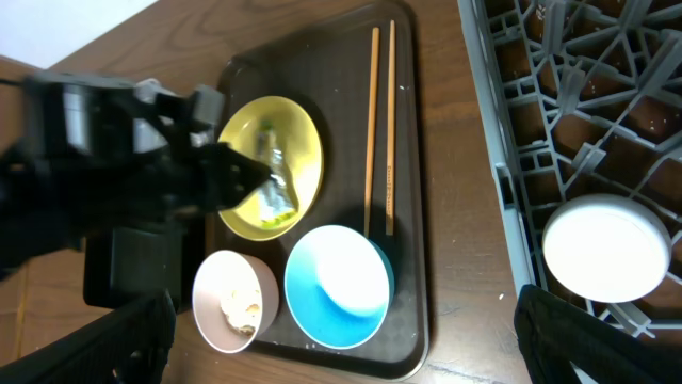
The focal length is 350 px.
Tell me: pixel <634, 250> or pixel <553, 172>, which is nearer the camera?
It looks like pixel <634, 250> is nearer.

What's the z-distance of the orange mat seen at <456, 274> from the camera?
I don't see any orange mat in this image.

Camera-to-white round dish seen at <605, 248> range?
Depth: 19.2 centimeters.

